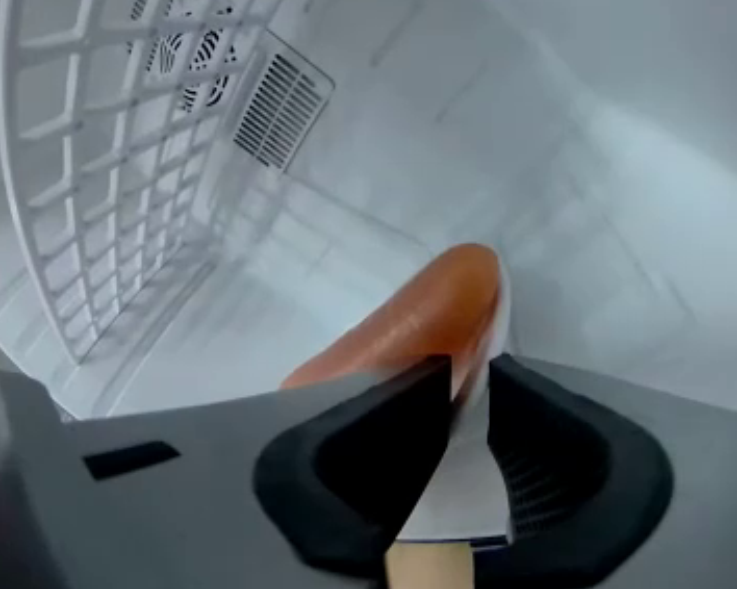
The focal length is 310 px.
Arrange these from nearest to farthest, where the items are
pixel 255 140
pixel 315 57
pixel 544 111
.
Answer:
pixel 544 111 < pixel 315 57 < pixel 255 140

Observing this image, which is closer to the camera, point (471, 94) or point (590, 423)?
point (590, 423)

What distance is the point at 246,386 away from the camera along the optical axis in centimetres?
30.3

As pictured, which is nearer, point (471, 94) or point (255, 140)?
point (471, 94)

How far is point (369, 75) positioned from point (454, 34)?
0.212 ft

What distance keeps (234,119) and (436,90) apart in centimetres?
16.7

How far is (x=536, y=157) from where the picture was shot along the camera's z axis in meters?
0.179

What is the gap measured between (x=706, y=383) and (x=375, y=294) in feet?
0.933

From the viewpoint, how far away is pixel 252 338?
0.327 meters

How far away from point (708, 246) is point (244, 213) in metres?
0.332

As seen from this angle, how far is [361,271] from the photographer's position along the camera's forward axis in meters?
0.310

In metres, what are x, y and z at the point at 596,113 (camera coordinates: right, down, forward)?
(0.132, -0.104, 0.131)

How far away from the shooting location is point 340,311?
1.170 ft

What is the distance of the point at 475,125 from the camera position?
0.593 feet

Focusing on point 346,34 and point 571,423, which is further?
point 346,34

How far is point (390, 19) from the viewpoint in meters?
0.150

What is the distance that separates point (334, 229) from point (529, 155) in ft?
0.584

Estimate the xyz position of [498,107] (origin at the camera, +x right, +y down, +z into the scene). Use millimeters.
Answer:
(80, -120, 166)

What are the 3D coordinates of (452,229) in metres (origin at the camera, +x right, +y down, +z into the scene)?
(0.067, -0.051, 0.245)

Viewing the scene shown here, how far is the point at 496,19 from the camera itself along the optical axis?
0.419ft

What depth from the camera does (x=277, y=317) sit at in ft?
1.154

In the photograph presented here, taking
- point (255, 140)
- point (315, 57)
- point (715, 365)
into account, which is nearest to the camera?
point (715, 365)

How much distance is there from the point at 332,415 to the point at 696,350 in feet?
0.313
